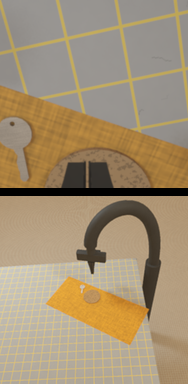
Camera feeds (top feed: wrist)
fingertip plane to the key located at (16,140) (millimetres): 93
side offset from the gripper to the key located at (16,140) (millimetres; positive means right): -56
